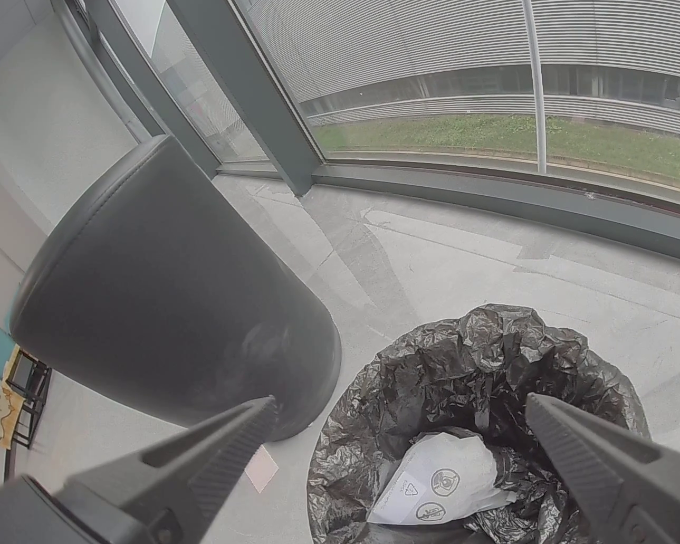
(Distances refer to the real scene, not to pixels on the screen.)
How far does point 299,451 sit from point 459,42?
758mm

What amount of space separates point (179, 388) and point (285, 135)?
0.86m

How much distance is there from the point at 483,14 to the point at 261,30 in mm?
669

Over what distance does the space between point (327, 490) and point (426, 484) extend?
78 millimetres

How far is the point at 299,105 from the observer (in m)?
0.83

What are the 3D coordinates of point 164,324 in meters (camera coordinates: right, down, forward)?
(-0.173, 0.051, 0.251)

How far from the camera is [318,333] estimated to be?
1.417ft

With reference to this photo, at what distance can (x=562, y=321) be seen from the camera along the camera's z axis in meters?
0.34

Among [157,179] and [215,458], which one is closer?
[215,458]

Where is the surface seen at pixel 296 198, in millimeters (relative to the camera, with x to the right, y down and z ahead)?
(-172, -283, 1052)

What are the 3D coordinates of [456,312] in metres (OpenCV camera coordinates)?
(0.199, 0.072, 0.444)

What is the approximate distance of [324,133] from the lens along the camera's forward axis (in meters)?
0.87

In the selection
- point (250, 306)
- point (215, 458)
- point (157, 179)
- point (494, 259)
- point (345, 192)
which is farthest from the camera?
point (345, 192)

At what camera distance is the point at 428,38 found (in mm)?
386

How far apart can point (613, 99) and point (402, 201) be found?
0.54 m

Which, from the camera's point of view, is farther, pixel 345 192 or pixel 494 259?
pixel 345 192

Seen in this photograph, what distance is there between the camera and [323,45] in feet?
1.84

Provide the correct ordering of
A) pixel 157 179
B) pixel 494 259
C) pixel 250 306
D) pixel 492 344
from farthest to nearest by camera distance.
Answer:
1. pixel 494 259
2. pixel 250 306
3. pixel 157 179
4. pixel 492 344

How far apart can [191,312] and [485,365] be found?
272 mm

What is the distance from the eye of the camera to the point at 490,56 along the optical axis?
335 mm

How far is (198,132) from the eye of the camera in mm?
1888

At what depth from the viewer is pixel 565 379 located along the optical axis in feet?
0.44
